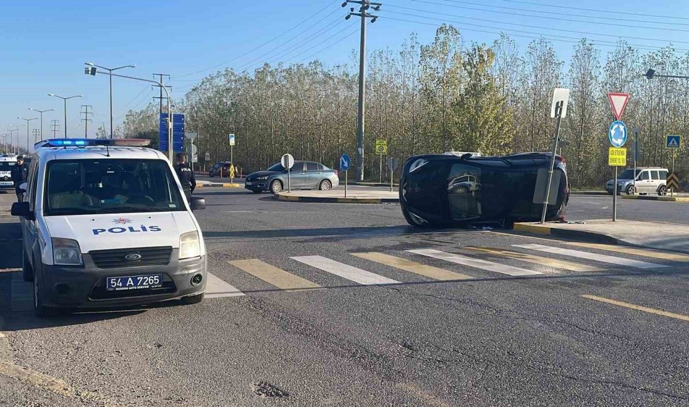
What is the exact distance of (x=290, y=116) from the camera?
6875cm

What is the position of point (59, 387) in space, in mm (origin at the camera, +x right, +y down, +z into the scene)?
(-2114, 1362, 4793)

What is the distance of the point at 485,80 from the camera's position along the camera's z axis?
48.1 metres

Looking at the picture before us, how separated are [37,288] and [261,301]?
7.90ft

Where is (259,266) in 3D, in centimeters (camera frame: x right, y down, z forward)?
(-134, 99, 1012)

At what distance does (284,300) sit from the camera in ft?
25.1

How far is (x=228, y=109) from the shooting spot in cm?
7862

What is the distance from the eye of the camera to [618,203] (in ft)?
88.6

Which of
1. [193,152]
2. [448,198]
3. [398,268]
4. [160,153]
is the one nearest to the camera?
[160,153]

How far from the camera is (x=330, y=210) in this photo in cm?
2148

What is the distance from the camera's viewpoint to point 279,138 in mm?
70375

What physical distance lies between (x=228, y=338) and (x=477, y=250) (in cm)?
696

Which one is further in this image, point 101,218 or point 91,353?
point 101,218

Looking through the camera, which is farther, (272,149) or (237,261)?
(272,149)

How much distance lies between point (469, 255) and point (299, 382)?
6.99 metres

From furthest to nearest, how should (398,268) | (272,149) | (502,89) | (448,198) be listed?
1. (272,149)
2. (502,89)
3. (448,198)
4. (398,268)

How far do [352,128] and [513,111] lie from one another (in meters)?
16.5

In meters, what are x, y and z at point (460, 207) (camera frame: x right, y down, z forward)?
(2.80, 0.10, 15.56)

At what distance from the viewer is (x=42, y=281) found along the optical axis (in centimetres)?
634

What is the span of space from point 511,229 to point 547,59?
41.0 m

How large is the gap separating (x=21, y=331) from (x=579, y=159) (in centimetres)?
4746

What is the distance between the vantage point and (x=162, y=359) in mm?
5457

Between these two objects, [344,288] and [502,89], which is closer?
[344,288]
